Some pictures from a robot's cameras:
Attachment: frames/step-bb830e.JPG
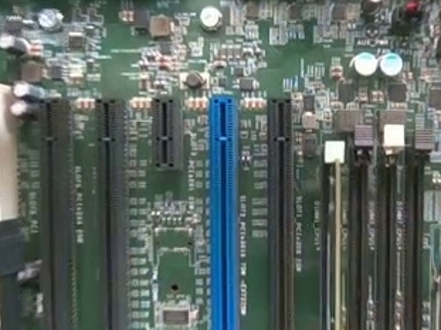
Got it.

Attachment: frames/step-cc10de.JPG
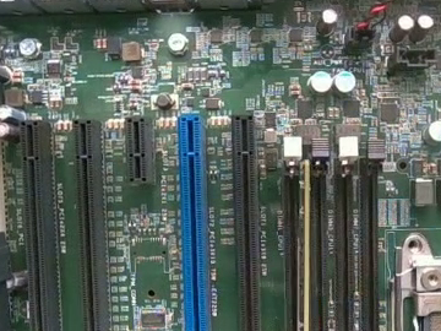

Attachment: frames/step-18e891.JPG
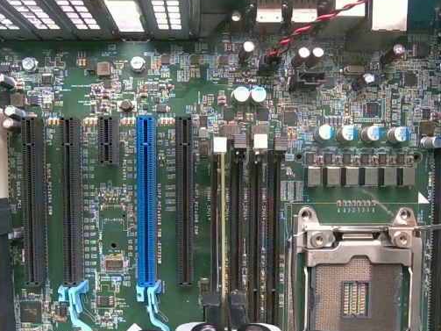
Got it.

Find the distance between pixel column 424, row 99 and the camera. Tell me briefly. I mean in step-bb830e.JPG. Somewhere near 198 mm.
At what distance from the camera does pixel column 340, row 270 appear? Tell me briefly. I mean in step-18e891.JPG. The depth is 192 mm.
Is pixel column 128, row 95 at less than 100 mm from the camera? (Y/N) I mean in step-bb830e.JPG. N
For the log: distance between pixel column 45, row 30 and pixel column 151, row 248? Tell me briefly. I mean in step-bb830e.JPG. Just about 89 mm.
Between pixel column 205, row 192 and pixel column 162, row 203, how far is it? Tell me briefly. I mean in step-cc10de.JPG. Somewhere around 19 mm.
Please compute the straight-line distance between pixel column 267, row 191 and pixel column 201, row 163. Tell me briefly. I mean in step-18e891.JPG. Just about 39 mm.
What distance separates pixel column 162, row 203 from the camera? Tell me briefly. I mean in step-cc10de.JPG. 198 mm.
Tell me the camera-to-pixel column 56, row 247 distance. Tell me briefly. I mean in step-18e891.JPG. Close to 185 mm.
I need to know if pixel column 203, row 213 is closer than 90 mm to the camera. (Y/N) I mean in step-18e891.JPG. N
